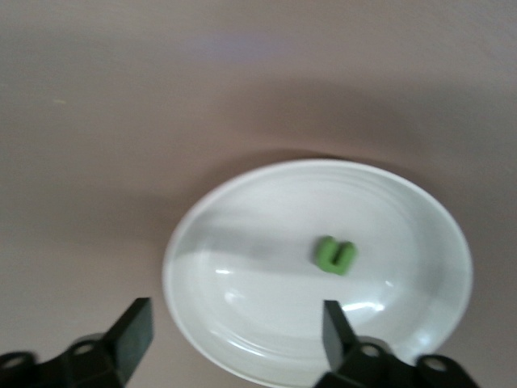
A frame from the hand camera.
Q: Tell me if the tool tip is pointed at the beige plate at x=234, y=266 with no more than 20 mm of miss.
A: Yes
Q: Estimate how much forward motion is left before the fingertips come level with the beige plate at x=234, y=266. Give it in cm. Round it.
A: 6
